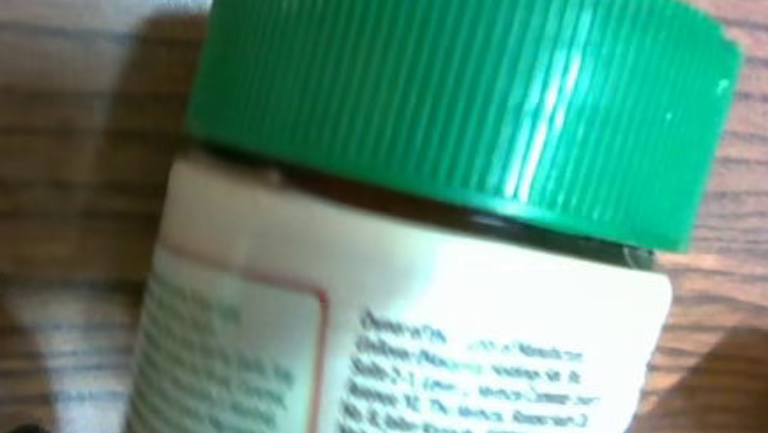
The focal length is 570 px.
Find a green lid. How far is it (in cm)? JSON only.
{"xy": [451, 68], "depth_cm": 5.5}
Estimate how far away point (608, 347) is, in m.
0.064
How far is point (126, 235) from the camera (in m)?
0.099
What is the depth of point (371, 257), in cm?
5.7
